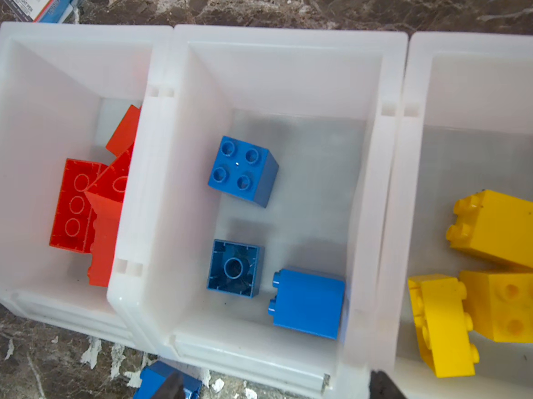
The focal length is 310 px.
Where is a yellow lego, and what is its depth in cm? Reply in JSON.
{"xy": [507, 228], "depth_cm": 16.4}
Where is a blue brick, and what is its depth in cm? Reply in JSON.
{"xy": [236, 270], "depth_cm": 20.7}
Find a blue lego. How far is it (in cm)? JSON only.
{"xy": [245, 165], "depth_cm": 19.0}
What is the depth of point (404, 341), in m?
0.197
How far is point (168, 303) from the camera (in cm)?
17.9
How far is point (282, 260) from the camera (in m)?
0.219
